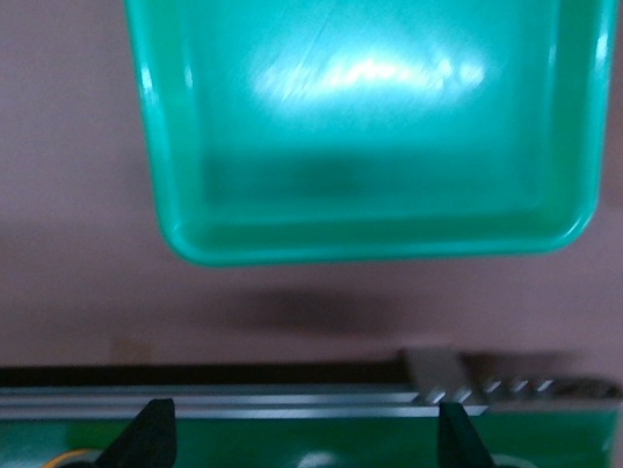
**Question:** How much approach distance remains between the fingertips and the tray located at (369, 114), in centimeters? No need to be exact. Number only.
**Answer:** 12

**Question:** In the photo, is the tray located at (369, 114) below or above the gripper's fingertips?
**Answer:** above

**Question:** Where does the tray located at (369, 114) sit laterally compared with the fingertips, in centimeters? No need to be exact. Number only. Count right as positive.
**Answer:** 3

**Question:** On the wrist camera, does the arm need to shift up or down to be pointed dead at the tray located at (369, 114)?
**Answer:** up

